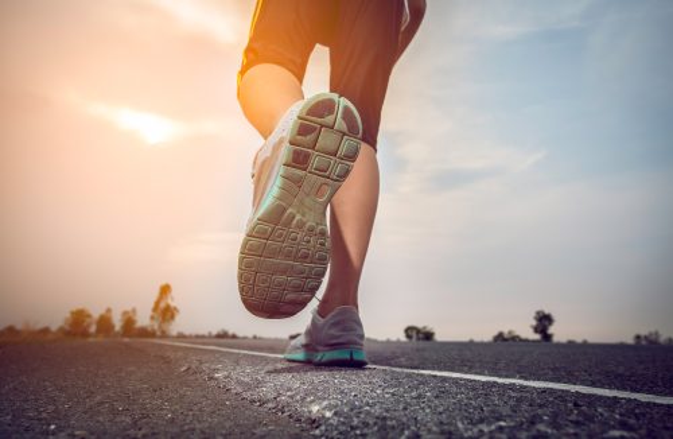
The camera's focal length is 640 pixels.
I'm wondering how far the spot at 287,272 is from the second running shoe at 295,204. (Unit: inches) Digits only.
3.2
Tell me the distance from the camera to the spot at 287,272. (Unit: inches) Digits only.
28.3
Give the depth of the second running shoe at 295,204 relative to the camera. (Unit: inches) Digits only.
27.4
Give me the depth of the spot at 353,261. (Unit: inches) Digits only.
30.4
